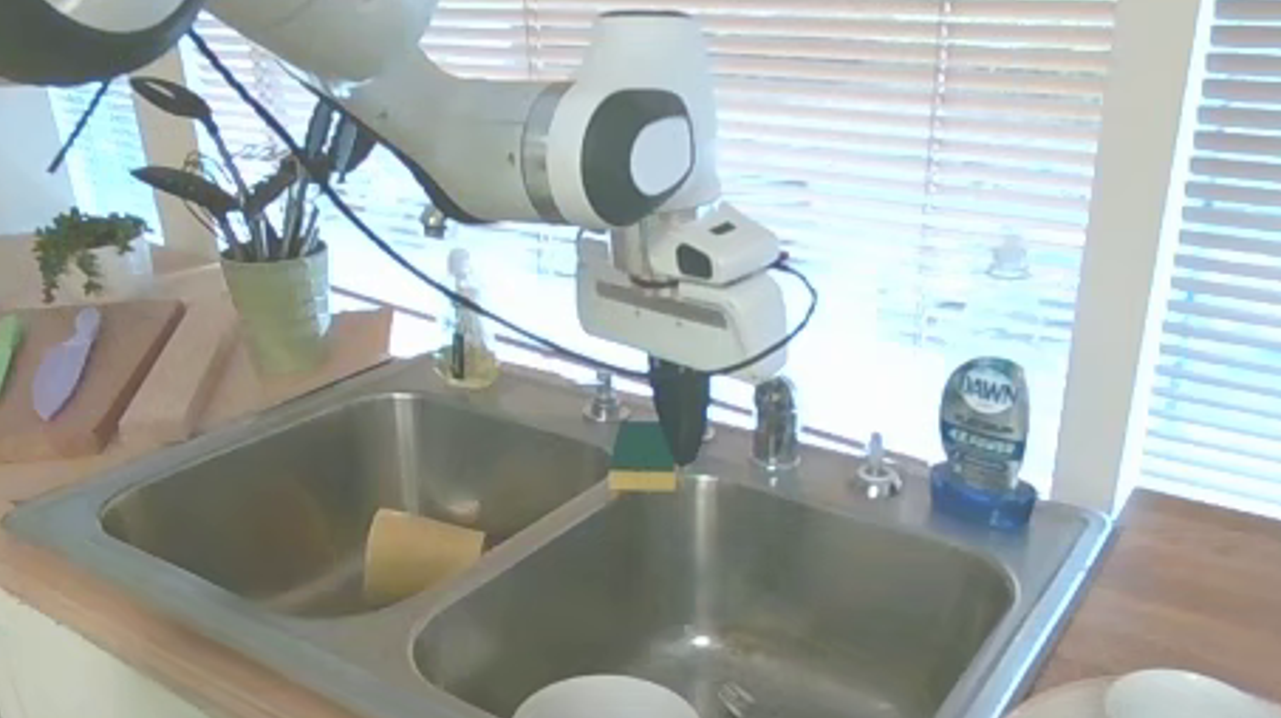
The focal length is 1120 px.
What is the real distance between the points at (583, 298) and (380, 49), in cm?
38.9
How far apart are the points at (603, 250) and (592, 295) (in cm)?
3.9
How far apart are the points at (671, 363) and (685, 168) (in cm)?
17.9
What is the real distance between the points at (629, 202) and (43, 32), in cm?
39.2
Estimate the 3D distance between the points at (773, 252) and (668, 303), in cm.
9.3
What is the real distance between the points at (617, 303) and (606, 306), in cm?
1.5
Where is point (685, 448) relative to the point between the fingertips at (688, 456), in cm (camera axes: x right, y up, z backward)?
-0.3, 0.7, 2.1
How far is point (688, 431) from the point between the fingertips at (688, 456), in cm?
3.6
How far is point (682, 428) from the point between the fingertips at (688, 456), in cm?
3.6
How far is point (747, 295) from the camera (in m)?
0.77
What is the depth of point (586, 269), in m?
0.88
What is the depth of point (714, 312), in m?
0.80
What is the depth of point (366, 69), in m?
0.54
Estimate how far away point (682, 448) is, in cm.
89.5
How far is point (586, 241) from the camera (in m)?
0.89
